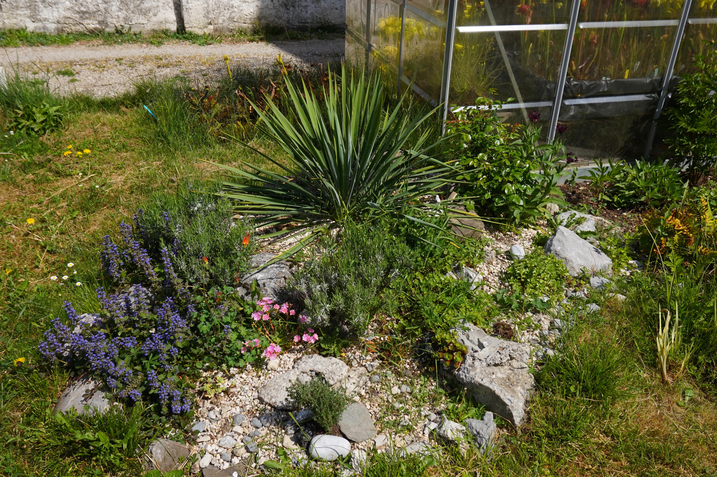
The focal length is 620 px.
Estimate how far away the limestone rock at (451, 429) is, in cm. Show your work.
Opposite edges: (439, 424), (463, 438)
Real size ≈ 7.9 cm
Size in the image = √((463 − 439)² + (438 − 424)²) = 28 px
Depth = focal length × real size / size in the image = 620 × 7.9 / 28 = 174.9 cm
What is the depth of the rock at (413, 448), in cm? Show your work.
Opposite edges: (401, 450), (429, 447)
Real size ≈ 7.9 cm
Size in the image = √((429 − 401)² + (450 − 447)²) = 28 px
Depth = focal length × real size / size in the image = 620 × 7.9 / 28 = 174.9 cm
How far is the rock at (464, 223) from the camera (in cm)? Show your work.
Opposite edges: (448, 224), (484, 224)
Real size ≈ 14.5 cm
Size in the image = 484 − 448 = 36 px
Depth = focal length × real size / size in the image = 620 × 14.5 / 36 = 249.7 cm
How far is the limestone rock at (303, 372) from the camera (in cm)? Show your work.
Opposite edges: (264, 401), (339, 359)
Real size ≈ 28.7 cm
Size in the image = √((339 − 264)² + (401 − 359)²) = 86 px
Depth = focal length × real size / size in the image = 620 × 28.7 / 86 = 206.9 cm
